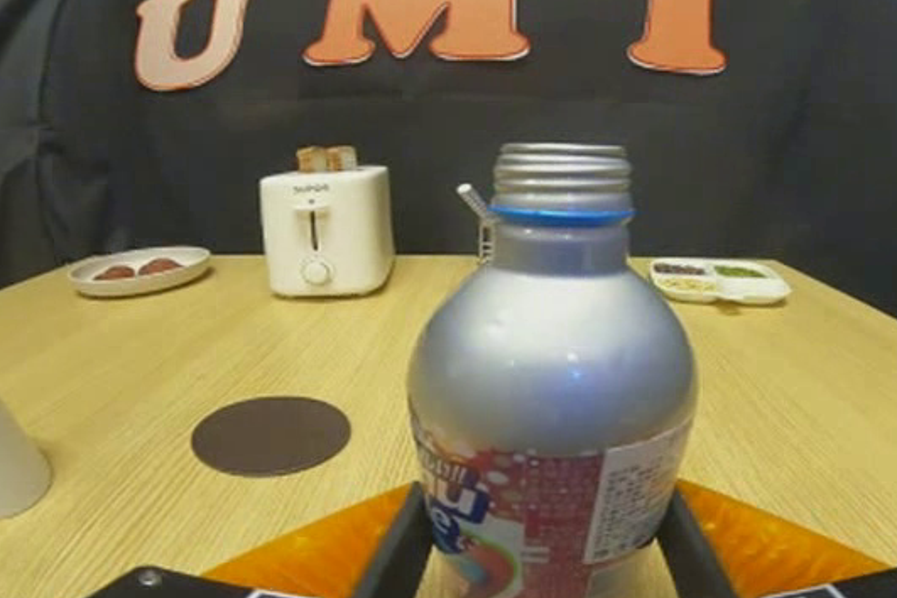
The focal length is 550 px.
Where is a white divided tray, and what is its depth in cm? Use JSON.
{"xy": [718, 281], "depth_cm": 58.0}
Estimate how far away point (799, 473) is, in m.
0.245
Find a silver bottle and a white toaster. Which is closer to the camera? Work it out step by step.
Silver bottle: at (548, 379), depth ≈ 10.2 cm
White toaster: at (328, 228), depth ≈ 52.8 cm
Comparison: 10.2 < 52.8
Answer: silver bottle
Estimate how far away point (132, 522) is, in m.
0.180
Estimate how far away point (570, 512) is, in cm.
10.9
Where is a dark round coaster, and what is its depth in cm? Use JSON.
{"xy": [271, 436], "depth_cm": 28.3}
